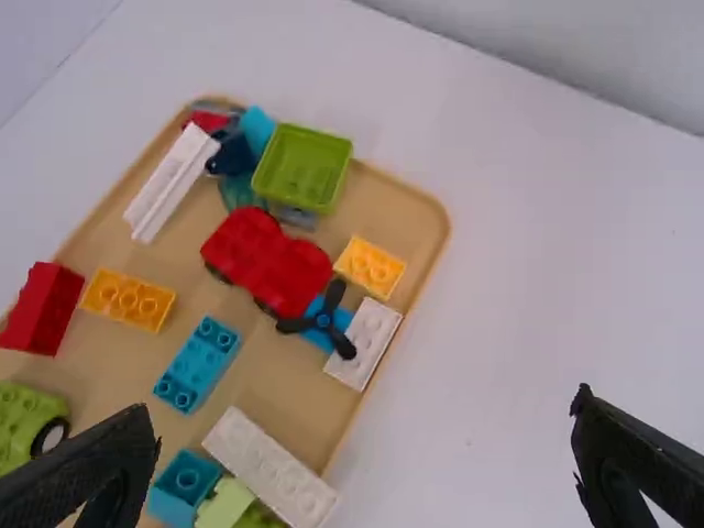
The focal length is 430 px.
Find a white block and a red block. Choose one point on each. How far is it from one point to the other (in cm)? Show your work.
White block: at (364, 343), depth ≈ 31.7 cm
Red block: at (42, 309), depth ≈ 30.2 cm
Difference across the image ≈ 23.1 cm
Depth difference = 31.7 − 30.2 = 1.5 cm
Straight-line distance = √(difference across the image² + depth difference²) = √(23.1² + 1.5²) = 23.1 cm
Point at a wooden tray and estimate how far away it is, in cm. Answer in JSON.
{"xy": [413, 209], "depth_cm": 36.7}
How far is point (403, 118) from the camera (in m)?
0.40
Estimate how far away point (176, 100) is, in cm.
40.6
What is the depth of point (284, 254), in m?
0.32
